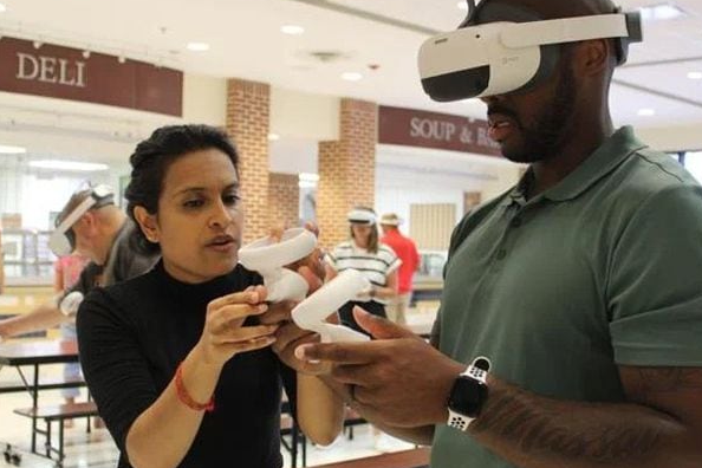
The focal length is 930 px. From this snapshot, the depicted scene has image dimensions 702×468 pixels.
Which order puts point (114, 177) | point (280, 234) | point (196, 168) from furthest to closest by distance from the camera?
point (114, 177) → point (196, 168) → point (280, 234)

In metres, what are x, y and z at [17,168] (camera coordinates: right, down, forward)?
(-4.33, -0.85, 12.27)

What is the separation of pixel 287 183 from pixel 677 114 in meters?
7.85

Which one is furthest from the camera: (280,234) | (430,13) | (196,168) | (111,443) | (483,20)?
(430,13)

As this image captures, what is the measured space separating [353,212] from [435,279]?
32.6 feet

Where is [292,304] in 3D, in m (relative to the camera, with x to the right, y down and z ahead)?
(-0.09, 0.10, 1.37)

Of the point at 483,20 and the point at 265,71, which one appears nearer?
the point at 483,20

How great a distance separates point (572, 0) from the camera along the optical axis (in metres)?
1.14

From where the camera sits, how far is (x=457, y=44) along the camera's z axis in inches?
46.5

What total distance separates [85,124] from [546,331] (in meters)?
10.8

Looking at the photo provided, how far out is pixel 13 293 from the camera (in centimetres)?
1121

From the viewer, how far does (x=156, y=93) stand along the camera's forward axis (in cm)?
1112

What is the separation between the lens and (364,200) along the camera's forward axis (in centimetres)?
1342

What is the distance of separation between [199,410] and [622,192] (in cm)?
83

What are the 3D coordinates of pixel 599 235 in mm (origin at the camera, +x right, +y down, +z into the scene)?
(284, 2, 1048)

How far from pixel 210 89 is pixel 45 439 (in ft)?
18.9

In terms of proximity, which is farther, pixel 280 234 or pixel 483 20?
pixel 280 234

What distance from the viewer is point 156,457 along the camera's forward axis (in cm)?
160

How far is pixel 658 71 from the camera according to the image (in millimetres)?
11243

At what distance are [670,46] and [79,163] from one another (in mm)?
7748

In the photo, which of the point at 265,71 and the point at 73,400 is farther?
the point at 265,71

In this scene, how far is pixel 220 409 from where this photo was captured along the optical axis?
5.75ft

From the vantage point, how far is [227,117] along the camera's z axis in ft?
39.4
